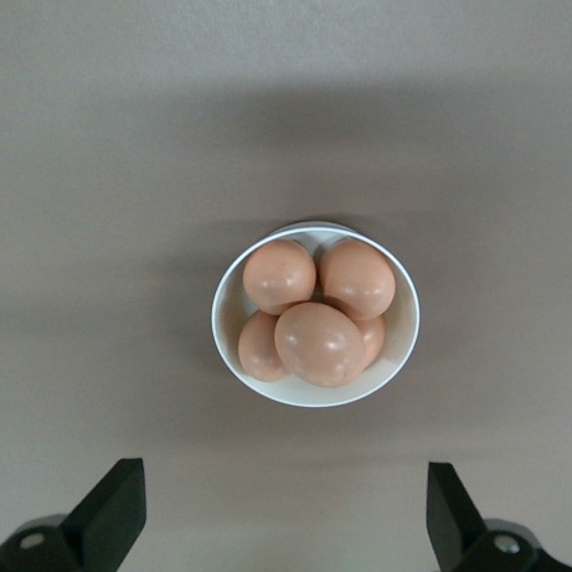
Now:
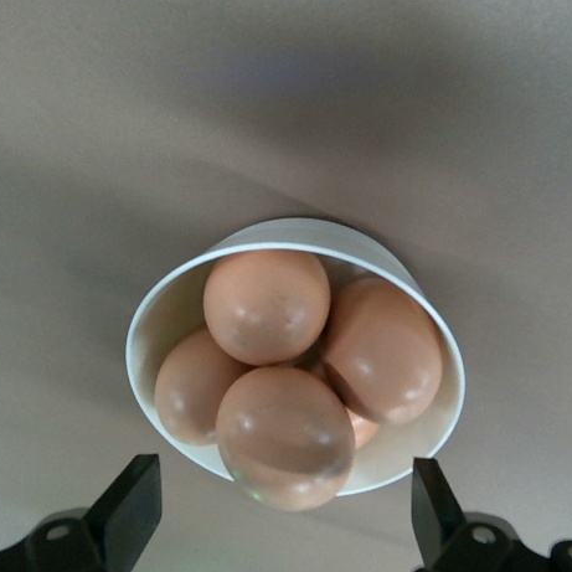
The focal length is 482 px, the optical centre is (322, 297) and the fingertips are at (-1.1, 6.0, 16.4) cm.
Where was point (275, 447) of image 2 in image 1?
[312, 347]
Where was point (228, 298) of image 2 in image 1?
[256, 279]
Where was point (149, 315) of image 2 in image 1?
[221, 309]
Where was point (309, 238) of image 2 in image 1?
[287, 230]
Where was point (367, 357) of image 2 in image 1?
[348, 285]
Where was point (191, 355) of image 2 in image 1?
[253, 328]
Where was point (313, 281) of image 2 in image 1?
[298, 253]
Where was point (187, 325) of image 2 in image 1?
[247, 314]
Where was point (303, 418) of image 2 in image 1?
[323, 326]
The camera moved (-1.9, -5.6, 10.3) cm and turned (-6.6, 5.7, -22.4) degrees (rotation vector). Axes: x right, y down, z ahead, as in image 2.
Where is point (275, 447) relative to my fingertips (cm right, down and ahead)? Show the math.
Same point in image 1: (312, 347)
Lens distortion: small
Without the rotation = (312, 347) rotated by (6.6, -5.7, 22.4) degrees = (257, 276)
Parallax in y = 276 - 447 = -171 px
Pixels from centre = 276 - 297 = -21 px
Depth = (focal length · move down - pixels from centre · move ahead) / parallax = (482 · (-5.6) - (-21) · 10.3) / (-171) = (-2699.2 - (-216.3)) / (-171) = -2482.9 / (-171) = 14.5 cm
Right of the camera = (x - centre x) · depth / focal length = (275 - 322) · 14.5 / 482 = -1.4 cm
Down from the camera = (y - centre y) · depth / focal length = (447 - 297) · 14.5 / 482 = 4.5 cm
From the fingertips = (right, down, depth) - fingertips = (-1.4, 4.5, 14.5) - (-1.1, 6.0, 16.4) = (-0.3, -1.5, -1.9) cm
Between the fingers? maybe
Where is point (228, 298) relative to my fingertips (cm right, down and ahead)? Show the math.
Same point in image 1: (256, 279)
Lens distortion: small
Without the rotation = (256, 279) rotated by (6.6, -5.7, 22.4) degrees = (229, 189)
Parallax in y = 189 - 298 = -109 px
Pixels from centre = 189 - 297 = -108 px
Depth = (focal length · move down - pixels from centre · move ahead) / parallax = (482 · (-5.6) - (-108) · 10.3) / (-109) = (-2699.2 - (-1112.4)) / (-109) = -1586.8 / (-109) = 14.6 cm
Right of the camera = (x - centre x) · depth / focal length = (228 - 322) · 14.6 / 482 = -2.8 cm
Down from the camera = (y - centre y) · depth / focal length = (298 - 297) · 14.6 / 482 = 0.0 cm
From the fingertips = (right, down, depth) - fingertips = (-2.8, 0.0, 14.6) - (-1.1, 6.0, 16.4) = (-1.7, -6.0, -1.8) cm
Between the fingers? no
